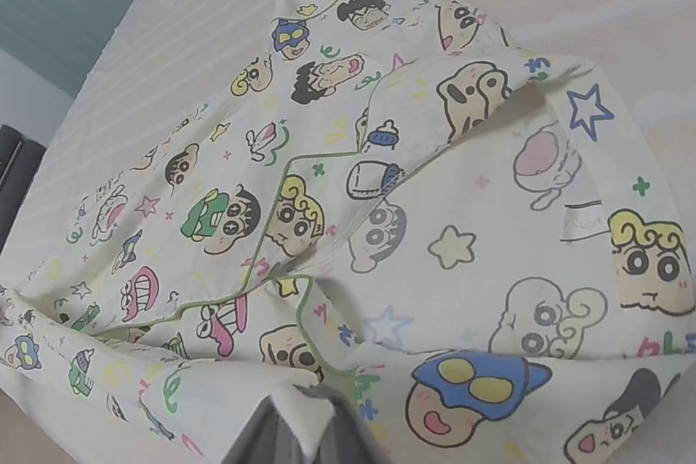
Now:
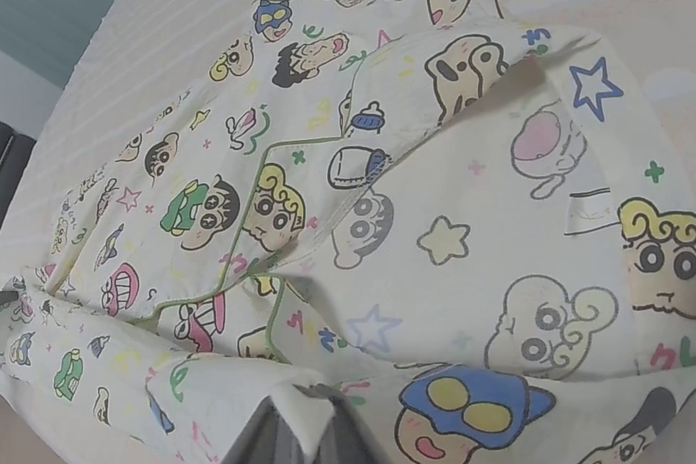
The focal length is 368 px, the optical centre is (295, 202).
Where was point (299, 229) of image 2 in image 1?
[318, 236]
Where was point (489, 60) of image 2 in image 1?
[495, 85]
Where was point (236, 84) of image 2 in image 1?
[256, 100]
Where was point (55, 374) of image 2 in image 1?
[68, 373]
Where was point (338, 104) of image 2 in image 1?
[354, 121]
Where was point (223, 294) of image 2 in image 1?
[245, 296]
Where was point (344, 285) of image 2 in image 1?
[360, 287]
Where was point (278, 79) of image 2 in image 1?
[296, 96]
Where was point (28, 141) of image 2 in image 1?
[37, 148]
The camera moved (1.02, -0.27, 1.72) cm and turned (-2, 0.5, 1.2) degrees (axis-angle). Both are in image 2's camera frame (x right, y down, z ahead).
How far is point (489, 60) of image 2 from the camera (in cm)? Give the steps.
Same point in image 1: (495, 85)
Lens distortion: too large to triangulate
Depth: about 14.5 cm
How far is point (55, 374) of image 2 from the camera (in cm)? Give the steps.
Same point in image 1: (68, 373)
Lens distortion: too large to triangulate
Depth: about 28.0 cm
